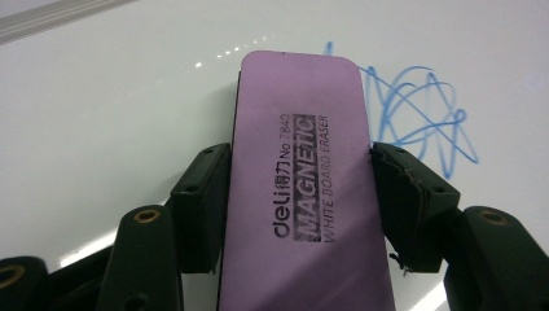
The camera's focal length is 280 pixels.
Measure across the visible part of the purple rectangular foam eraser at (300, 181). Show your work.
Physical size: about 4.4 cm
Edges: (231, 181), (373, 181)
Size in the image = 373 - 231 = 142 px
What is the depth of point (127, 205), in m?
0.115
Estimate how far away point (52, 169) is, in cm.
11.9
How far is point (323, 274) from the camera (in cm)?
7.5
